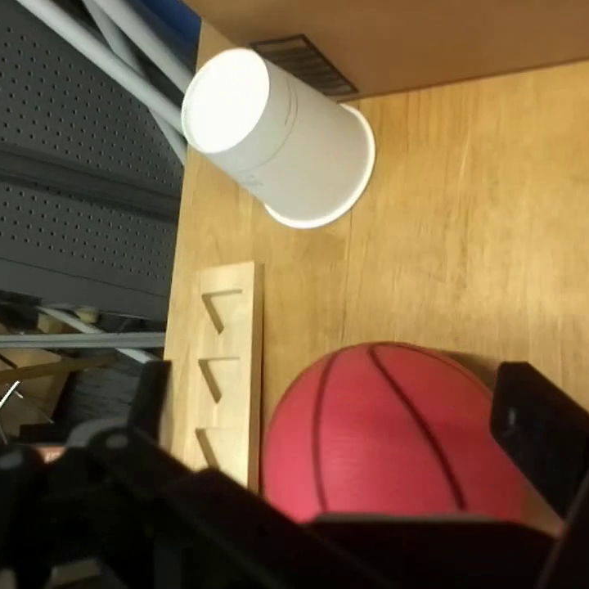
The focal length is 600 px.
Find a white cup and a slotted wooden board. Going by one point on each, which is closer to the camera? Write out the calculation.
White cup: pixel (286, 140), depth ≈ 33.1 cm
Slotted wooden board: pixel (28, 410), depth ≈ 164.9 cm
Depths: 33.1 < 164.9
Answer: white cup
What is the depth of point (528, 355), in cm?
31.6
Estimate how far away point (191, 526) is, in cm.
8.6
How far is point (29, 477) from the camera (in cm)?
10.3
